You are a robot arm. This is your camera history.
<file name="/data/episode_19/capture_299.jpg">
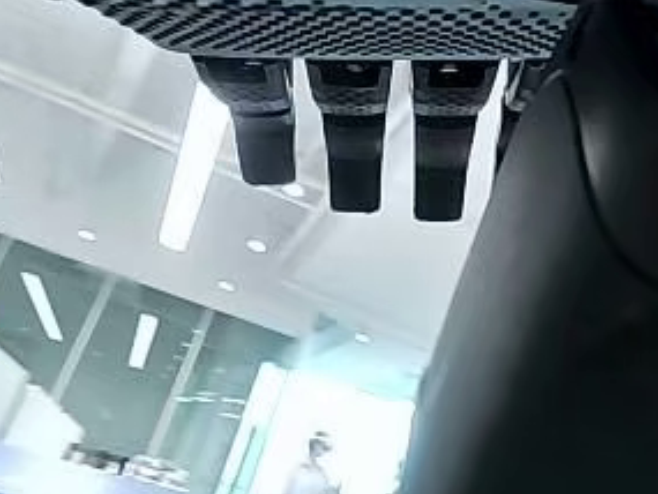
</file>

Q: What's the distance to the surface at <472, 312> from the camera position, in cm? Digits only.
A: 7.5
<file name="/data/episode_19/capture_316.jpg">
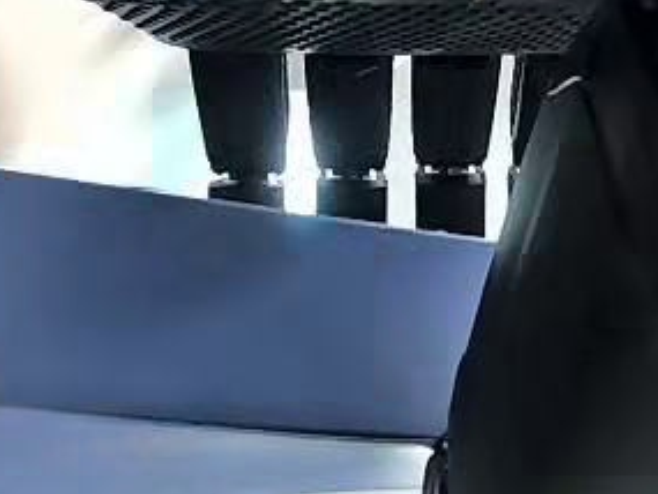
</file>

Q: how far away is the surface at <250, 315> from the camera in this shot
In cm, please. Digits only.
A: 11.2
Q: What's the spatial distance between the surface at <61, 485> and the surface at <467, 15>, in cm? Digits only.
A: 9.6
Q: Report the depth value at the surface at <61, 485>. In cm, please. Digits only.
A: 12.1
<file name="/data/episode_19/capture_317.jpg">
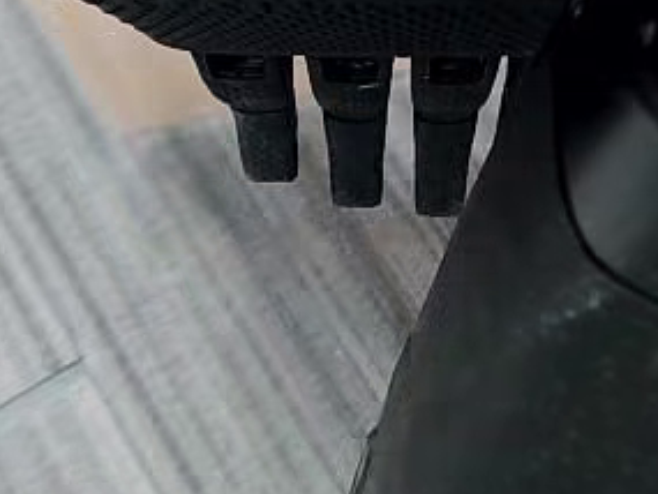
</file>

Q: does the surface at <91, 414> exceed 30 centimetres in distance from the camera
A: Yes.
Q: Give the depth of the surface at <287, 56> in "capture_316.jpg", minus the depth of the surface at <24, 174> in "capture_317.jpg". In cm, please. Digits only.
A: -50.9
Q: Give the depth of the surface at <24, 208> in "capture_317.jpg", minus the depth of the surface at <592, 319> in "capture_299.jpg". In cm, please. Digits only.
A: 55.2
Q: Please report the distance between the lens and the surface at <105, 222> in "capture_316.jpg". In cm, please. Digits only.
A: 11.2
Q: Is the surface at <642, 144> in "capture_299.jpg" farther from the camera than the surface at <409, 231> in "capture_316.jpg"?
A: No.
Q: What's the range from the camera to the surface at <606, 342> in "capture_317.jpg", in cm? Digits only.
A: 6.3
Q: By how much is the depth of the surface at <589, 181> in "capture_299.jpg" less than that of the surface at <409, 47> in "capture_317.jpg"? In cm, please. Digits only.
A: 2.1
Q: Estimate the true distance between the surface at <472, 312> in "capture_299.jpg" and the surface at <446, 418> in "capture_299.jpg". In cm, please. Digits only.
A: 1.2
